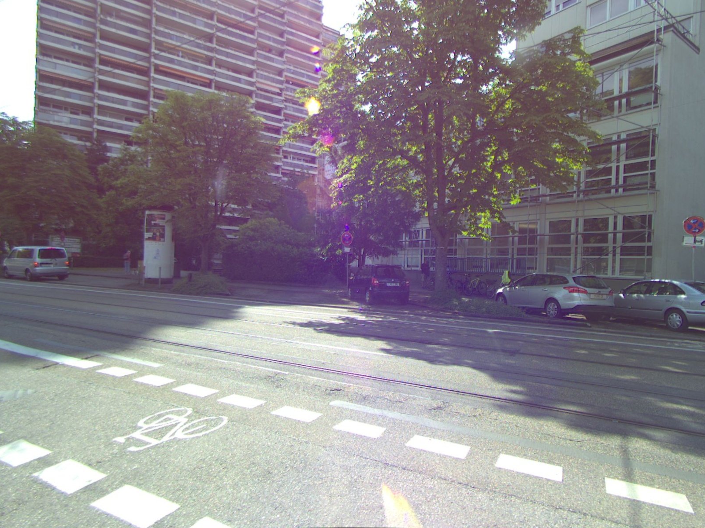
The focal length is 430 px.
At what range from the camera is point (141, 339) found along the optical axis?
7.09 m

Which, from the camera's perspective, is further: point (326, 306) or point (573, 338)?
point (326, 306)

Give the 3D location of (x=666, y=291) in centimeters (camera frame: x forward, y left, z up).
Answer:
(1231, -894, -75)

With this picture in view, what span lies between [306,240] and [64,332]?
69.6 ft

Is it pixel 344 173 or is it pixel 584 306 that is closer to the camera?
pixel 584 306

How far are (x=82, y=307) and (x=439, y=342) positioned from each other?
906cm

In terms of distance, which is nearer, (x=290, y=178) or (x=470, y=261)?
(x=470, y=261)

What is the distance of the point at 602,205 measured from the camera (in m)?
20.9

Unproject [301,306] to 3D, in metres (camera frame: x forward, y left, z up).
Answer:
(13.48, 1.58, -1.26)

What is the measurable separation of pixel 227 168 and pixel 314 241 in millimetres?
7553

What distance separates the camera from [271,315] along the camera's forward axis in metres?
10.7

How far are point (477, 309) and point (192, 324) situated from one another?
27.6 ft

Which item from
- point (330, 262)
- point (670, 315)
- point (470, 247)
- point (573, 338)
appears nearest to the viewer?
point (573, 338)

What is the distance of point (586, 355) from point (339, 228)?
16.4m

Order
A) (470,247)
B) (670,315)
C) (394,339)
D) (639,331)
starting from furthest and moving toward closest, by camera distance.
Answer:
1. (470,247)
2. (670,315)
3. (639,331)
4. (394,339)

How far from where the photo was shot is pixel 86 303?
39.1ft

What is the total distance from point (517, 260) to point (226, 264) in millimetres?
17542

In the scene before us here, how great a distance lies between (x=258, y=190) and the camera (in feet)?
81.3

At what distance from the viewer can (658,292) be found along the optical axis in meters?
12.5

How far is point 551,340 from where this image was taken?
320 inches

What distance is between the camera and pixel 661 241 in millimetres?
19151

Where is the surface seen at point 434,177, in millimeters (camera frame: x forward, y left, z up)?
(17562, -3326, 3344)

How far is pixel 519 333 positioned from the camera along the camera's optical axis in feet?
29.3
